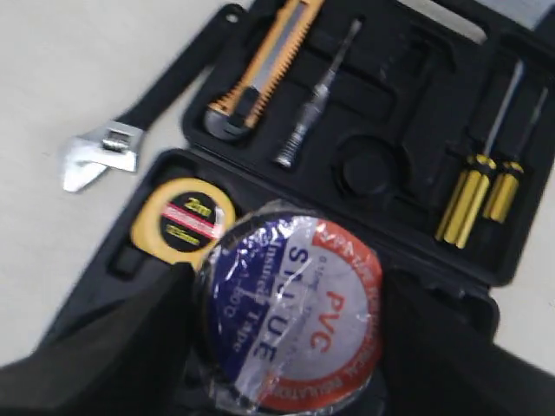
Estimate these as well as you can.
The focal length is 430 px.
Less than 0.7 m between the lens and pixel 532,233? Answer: Yes.
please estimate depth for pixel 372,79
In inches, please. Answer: 13.4
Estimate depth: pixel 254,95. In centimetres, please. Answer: 31.3
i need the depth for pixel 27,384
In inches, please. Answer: 2.5
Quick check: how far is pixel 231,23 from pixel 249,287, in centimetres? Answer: 28.2
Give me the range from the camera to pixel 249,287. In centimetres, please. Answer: 10.6
